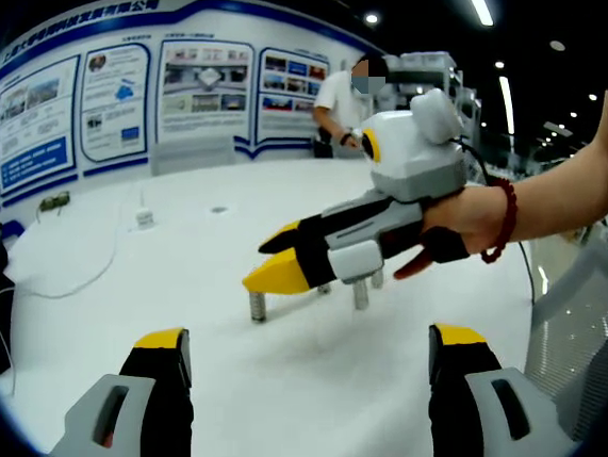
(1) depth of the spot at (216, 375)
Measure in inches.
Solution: The spot at (216, 375) sits about 6.0 inches away.
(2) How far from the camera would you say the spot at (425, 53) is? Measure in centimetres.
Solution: Looks like 165.5 centimetres.
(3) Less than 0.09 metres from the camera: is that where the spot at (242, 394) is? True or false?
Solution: false
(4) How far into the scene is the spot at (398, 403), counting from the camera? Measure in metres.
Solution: Estimated at 0.130 metres.
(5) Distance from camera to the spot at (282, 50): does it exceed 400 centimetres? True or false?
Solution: false
